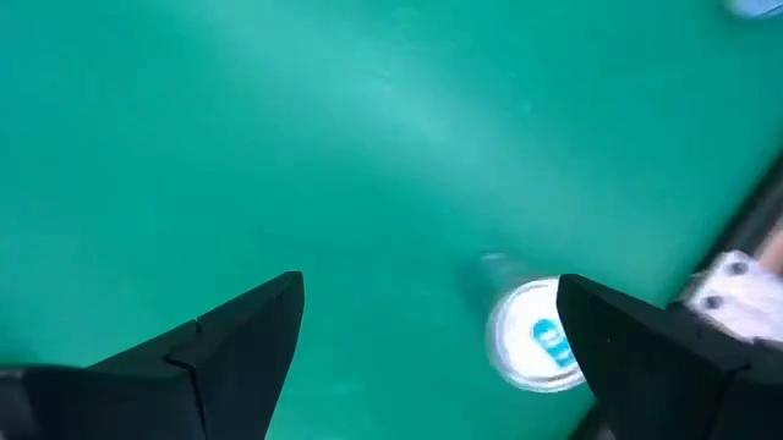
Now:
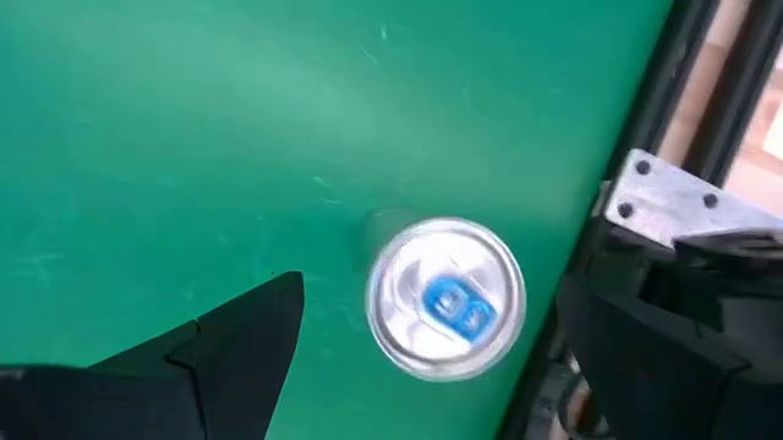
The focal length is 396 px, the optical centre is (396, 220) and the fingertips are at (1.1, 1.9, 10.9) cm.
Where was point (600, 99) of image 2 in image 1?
[707, 200]
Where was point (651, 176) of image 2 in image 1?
[746, 278]
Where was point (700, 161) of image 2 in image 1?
out of view
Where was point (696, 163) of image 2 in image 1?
out of view
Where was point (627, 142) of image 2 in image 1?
[727, 242]
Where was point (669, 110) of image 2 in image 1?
[778, 222]
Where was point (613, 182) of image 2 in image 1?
[704, 276]
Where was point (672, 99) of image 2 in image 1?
[780, 215]
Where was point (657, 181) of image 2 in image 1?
[752, 283]
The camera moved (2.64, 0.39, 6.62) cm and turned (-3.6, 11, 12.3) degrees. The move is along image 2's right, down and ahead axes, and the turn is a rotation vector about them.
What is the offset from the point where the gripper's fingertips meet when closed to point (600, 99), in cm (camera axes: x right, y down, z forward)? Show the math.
Same point in image 1: (707, 200)
Lens distortion: small
Without the rotation = (707, 200) rotated by (3.6, -11, -12.3) degrees = (589, 127)
Shift in y = 127 - 99 = 28 px
Pixels from centre = 127 - 220 = -93 px
Depth = (focal length · move down - pixels from centre · move ahead) / shift = (396 · 0.39 - (-93) · 6.62) / 28 = (154.44 - (-615.66)) / 28 = 770.1 / 28 = 27.5 cm
Right of the camera ≈ 14.3 cm
Down from the camera ≈ -8.5 cm
Offset = (right, down, depth) - fingertips = (14.3, -8.5, 27.5) - (1.1, 1.9, 10.9) = (13.2, -10.4, 16.6) cm
Between the fingers? no
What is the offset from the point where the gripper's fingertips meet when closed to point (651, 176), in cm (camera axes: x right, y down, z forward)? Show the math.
Same point in image 1: (746, 278)
Lens distortion: small, but the parallax is too slight for a reliable depth
Estimated depth ≈ 26.0 cm
Right of the camera ≈ 16.9 cm
Down from the camera ≈ -2.9 cm
Offset = (right, down, depth) - fingertips = (16.9, -2.9, 26.0) - (1.1, 1.9, 10.9) = (15.8, -4.8, 15.1) cm
Between the fingers? no
